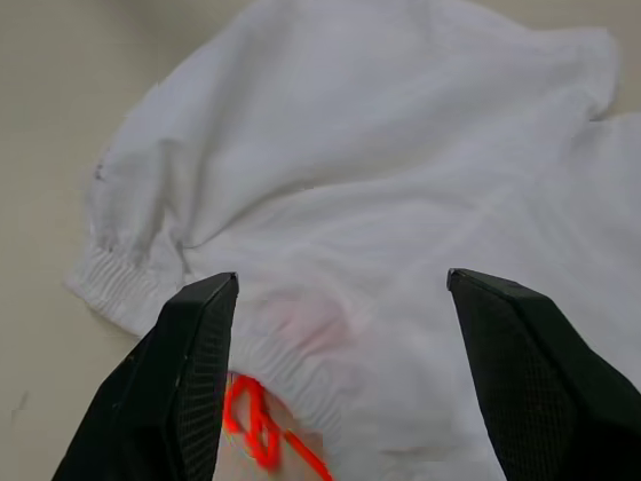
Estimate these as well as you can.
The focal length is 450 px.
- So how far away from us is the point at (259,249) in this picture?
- 229 millimeters
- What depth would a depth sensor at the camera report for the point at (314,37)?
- 312 millimeters
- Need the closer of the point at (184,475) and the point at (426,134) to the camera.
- The point at (184,475)
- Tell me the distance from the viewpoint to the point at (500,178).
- 280 millimeters
